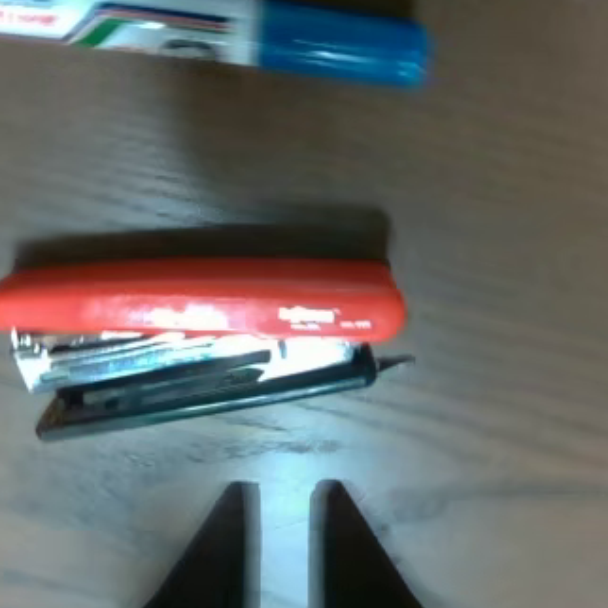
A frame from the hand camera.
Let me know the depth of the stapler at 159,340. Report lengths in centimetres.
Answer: 15.7
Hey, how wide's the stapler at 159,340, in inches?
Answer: 1.7
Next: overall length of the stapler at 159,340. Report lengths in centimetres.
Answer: 10.3
